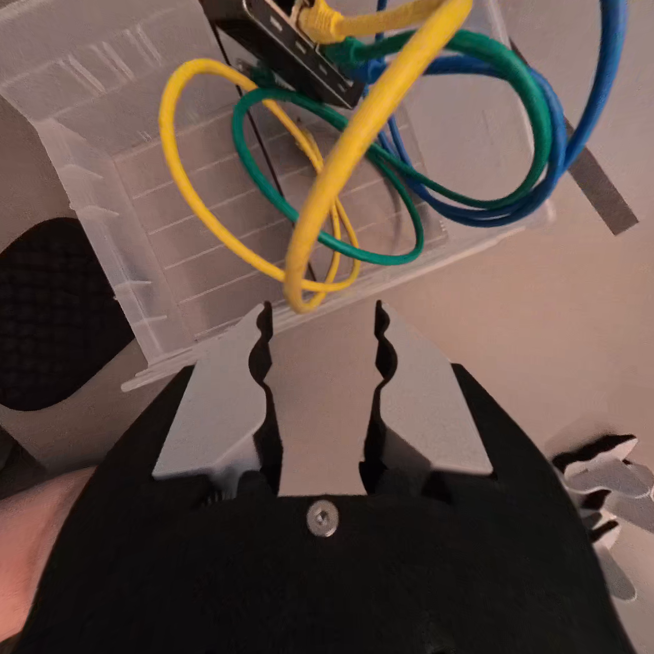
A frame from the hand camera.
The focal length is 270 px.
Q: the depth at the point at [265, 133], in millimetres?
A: roughly 247 millimetres
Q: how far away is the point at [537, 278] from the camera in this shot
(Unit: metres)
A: roughly 0.263 metres
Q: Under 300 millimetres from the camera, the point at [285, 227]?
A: yep
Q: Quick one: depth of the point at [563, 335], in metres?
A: roughly 0.269 metres
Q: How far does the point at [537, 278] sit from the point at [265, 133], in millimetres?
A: roughly 288 millimetres
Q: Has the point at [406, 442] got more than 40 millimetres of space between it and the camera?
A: yep
